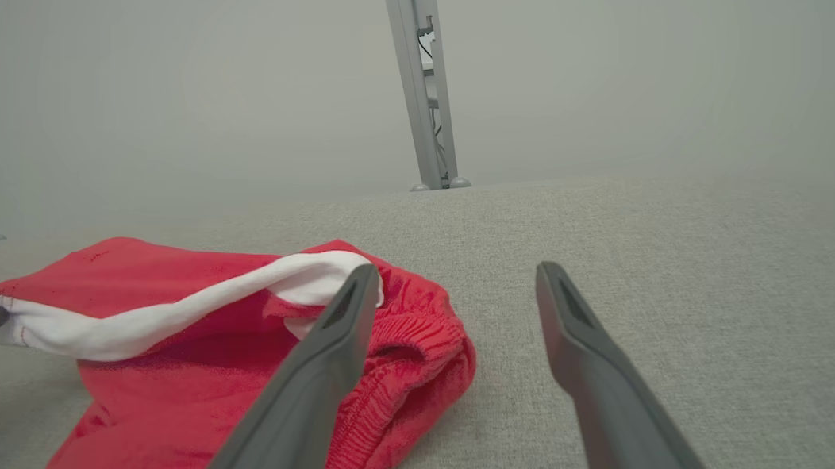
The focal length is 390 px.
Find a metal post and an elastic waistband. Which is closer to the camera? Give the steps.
Metal post: at (420, 82), depth: about 62.8 cm
Elastic waistband: at (412, 351), depth: about 15.0 cm
Depths: 15.0 < 62.8
Closer to the camera: elastic waistband
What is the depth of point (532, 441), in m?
0.167
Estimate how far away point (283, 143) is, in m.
0.681
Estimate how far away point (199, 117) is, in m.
0.663
